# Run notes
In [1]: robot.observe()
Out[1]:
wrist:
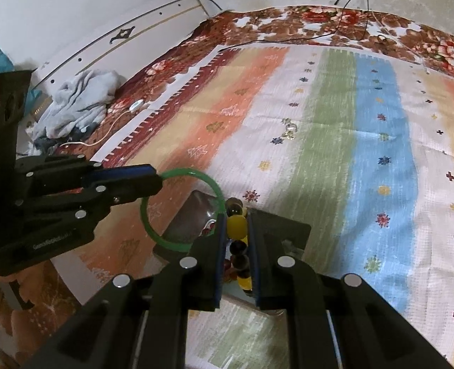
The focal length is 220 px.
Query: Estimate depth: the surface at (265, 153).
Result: 35.6 centimetres
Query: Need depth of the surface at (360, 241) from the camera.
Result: 22.4 centimetres
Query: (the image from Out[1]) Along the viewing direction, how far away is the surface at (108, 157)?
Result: 45.0 centimetres
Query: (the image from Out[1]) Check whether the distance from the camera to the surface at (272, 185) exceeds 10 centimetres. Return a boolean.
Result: true
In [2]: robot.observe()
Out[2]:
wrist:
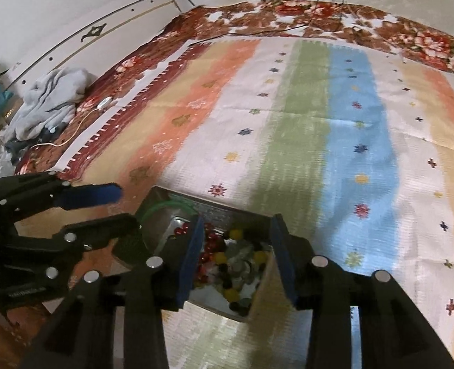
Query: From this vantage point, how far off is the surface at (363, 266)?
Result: 19.2 centimetres
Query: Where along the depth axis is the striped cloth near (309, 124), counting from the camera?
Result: 33.6 centimetres
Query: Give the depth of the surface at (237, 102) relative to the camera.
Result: 40.7 centimetres
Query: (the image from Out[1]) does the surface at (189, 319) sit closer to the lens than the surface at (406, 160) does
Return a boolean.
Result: true
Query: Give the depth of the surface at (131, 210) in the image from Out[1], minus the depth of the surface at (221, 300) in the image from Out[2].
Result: 13.7 centimetres
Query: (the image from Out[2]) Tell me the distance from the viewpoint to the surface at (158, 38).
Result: 81.6 centimetres
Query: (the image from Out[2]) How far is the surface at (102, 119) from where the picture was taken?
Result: 48.0 centimetres
